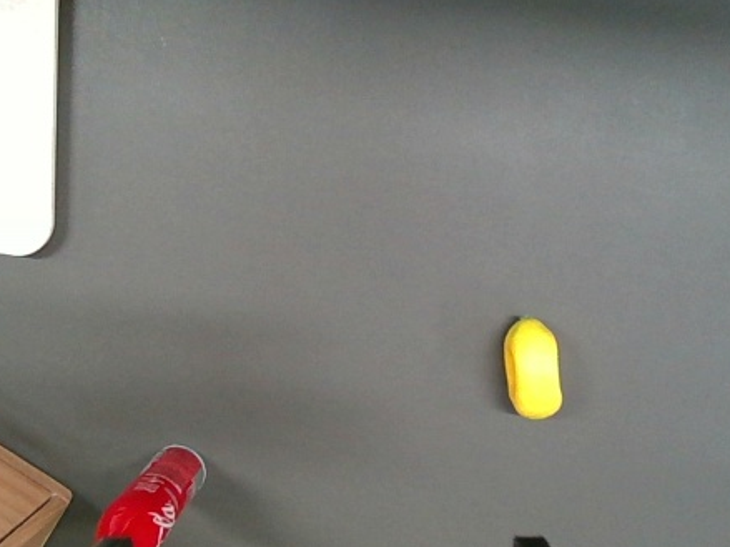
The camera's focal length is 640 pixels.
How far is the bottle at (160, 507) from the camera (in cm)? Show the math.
True size ≈ 4.8 cm
Opposite edges: (132, 483), (176, 521)
Size in the image = √((176 - 132)² + (521 - 483)²) = 58 px
Distance from the camera = focal length × true size / size in the image = 640 × 4.8 / 58 = 53.0 cm
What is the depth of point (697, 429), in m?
0.565
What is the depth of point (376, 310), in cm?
56.0
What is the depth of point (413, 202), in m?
0.535
